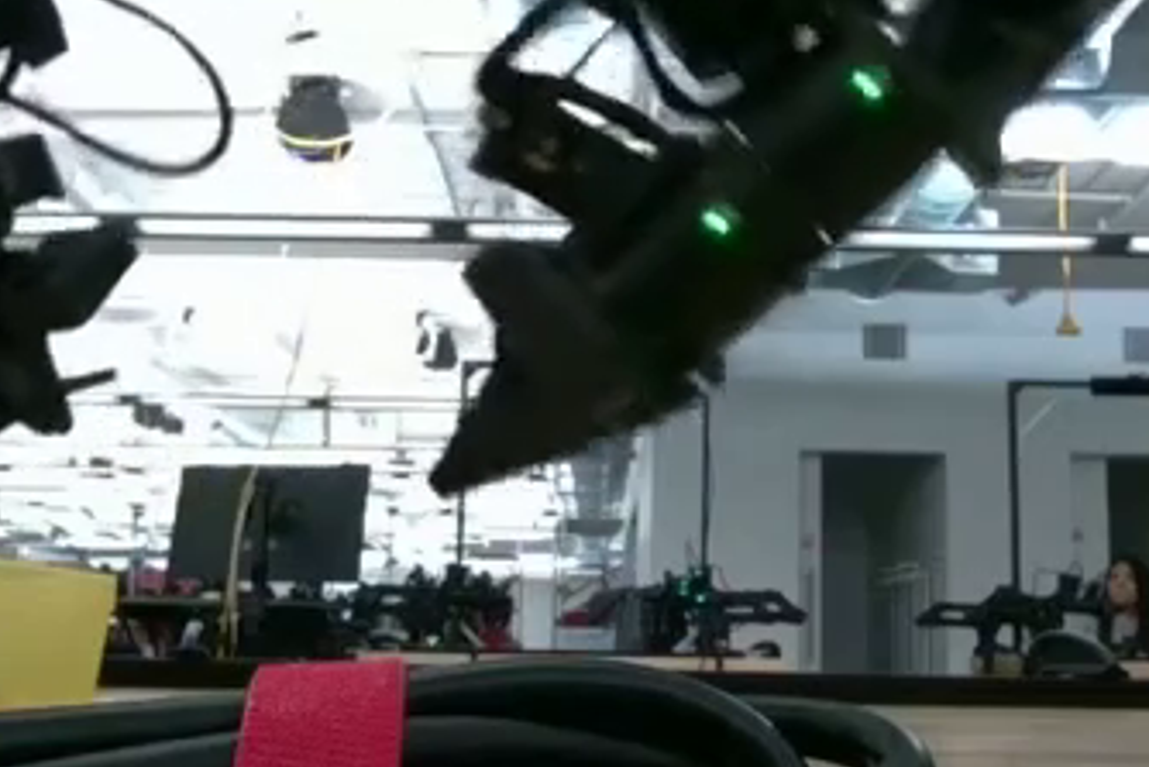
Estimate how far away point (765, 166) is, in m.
0.339
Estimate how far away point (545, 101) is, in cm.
34.0
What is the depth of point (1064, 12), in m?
0.330
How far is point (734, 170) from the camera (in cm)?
34.3
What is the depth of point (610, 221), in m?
0.354
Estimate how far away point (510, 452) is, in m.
0.373
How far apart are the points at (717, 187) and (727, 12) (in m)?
0.051
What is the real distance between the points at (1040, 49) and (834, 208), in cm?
7.8
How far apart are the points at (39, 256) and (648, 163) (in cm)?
26.2
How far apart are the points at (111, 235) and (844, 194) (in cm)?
30.2
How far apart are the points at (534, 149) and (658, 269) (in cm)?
5.3
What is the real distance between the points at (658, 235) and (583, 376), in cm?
7.9
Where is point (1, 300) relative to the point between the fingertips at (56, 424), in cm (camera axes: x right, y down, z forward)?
2.8, -3.9, -10.6
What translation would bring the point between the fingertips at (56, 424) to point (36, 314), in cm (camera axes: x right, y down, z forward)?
4.3, -3.3, -10.9
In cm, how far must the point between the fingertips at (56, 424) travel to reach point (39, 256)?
12.4
